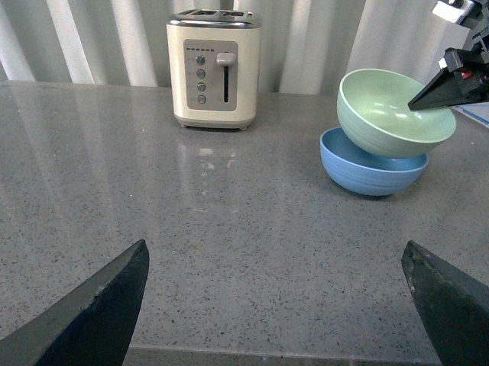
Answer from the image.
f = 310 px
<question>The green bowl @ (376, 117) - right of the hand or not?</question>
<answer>yes</answer>
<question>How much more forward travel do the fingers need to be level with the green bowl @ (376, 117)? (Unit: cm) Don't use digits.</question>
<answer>thirty-four centimetres</answer>
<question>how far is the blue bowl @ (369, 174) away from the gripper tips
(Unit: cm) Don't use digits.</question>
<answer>twenty-eight centimetres</answer>
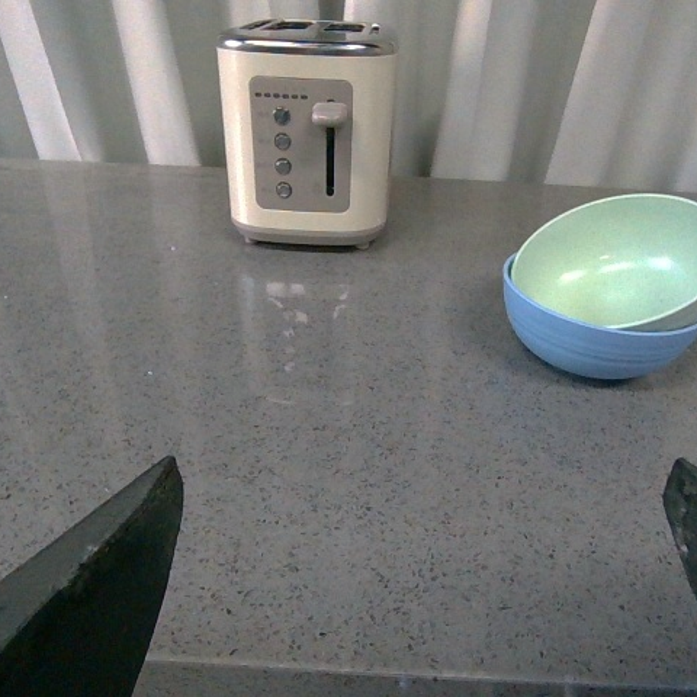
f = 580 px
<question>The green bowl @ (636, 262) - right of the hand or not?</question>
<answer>yes</answer>
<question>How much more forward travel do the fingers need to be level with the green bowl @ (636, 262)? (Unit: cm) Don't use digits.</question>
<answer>thirty-three centimetres</answer>
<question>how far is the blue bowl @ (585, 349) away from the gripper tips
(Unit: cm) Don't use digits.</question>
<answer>twenty-nine centimetres</answer>
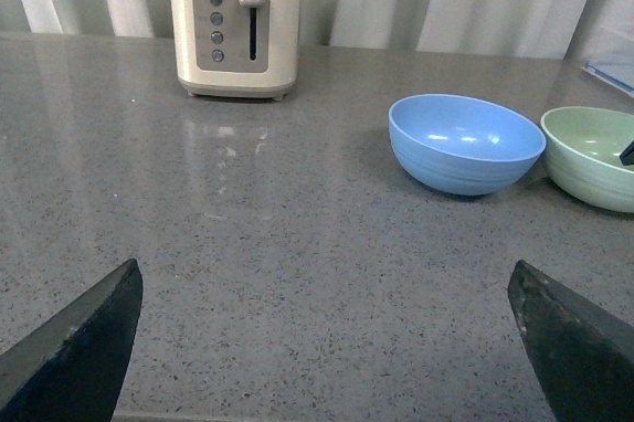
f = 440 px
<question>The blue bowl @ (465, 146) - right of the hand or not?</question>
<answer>yes</answer>
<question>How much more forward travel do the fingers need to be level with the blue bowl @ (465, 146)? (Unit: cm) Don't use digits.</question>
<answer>thirty-three centimetres</answer>
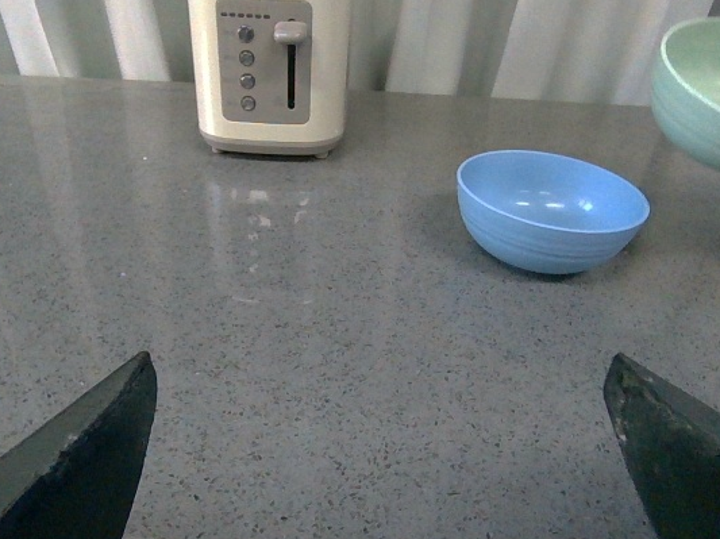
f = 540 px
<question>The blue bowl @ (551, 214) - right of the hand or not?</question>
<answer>yes</answer>
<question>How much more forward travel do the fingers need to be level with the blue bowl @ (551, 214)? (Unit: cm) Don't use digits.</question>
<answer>thirty-three centimetres</answer>
